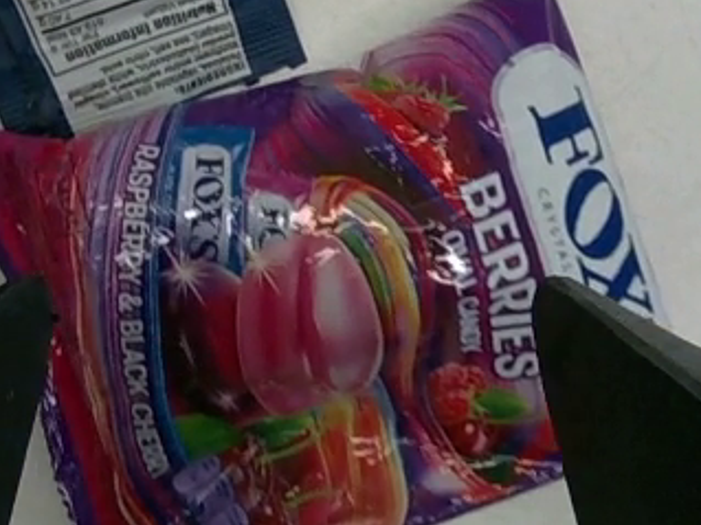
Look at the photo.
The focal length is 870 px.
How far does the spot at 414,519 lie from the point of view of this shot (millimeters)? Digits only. 223
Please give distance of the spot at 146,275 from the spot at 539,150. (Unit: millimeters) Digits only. 91
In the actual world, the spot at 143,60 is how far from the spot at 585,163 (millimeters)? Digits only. 109
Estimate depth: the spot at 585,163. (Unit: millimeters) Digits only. 203
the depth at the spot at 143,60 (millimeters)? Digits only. 207
